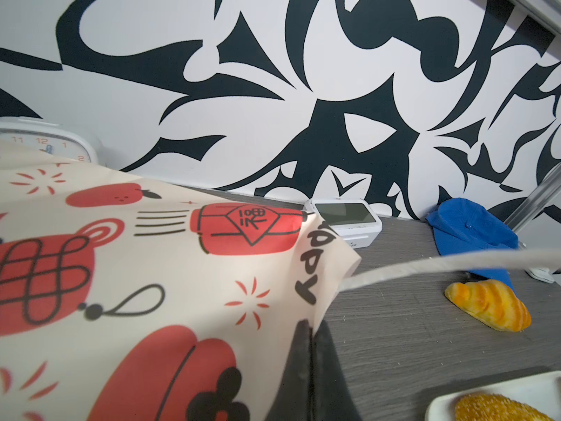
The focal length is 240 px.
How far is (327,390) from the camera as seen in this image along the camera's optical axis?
0.210 feet

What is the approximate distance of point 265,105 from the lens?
1.244 feet

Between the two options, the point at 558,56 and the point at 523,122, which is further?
the point at 523,122

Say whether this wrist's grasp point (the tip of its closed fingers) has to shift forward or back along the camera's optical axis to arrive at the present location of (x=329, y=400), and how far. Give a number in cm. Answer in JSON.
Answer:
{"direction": "back", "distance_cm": 3.4}

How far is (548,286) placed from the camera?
479mm

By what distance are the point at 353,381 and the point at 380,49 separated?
42.7 cm

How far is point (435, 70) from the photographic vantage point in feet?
1.22

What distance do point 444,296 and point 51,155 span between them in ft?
1.76

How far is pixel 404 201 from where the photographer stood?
542 mm

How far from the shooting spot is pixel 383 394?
0.790 ft

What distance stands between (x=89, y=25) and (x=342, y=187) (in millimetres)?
438

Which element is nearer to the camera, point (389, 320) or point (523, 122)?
point (389, 320)

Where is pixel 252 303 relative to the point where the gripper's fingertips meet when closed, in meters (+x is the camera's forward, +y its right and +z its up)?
(0.038, -0.025, 0.000)

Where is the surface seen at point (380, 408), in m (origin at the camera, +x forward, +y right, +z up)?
(0.232, 0.101, -0.185)

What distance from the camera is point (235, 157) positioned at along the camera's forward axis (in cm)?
42.4

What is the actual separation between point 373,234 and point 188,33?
384 mm

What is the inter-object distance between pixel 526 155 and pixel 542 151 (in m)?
0.04

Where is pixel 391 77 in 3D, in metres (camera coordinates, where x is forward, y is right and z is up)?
(0.374, 0.191, 0.213)

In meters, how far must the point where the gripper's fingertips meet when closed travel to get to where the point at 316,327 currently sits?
0.005

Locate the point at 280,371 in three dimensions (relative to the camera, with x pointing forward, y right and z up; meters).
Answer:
(0.102, 0.001, -0.063)

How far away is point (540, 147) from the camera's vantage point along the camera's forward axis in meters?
0.50

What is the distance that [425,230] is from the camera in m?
0.51

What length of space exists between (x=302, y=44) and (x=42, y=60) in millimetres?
325

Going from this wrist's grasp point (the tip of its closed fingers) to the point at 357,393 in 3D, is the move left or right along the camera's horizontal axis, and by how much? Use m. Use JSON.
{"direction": "right", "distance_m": 0.067}

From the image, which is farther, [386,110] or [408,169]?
[408,169]

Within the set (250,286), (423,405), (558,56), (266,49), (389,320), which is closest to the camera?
(250,286)

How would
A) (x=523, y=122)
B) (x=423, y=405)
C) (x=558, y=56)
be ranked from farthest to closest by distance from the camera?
(x=523, y=122), (x=558, y=56), (x=423, y=405)
